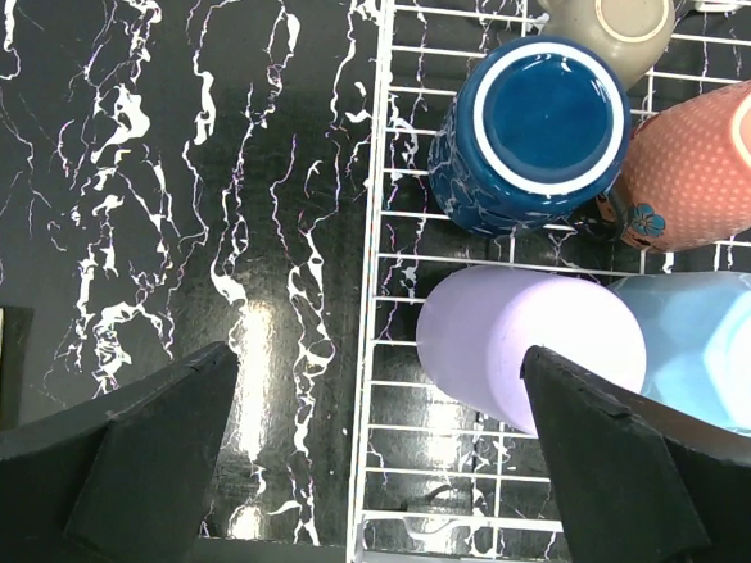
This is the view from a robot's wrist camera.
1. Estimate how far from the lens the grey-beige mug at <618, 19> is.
roughly 26.1 centimeters
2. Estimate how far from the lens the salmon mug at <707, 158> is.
roughly 22.5 centimeters
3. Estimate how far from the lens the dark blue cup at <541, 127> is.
roughly 22.8 centimeters
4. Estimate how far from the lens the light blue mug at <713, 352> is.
roughly 20.3 centimeters
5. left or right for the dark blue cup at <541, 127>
right
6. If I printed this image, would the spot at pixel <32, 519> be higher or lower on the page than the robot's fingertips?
lower
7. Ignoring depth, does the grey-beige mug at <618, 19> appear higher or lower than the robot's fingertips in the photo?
higher
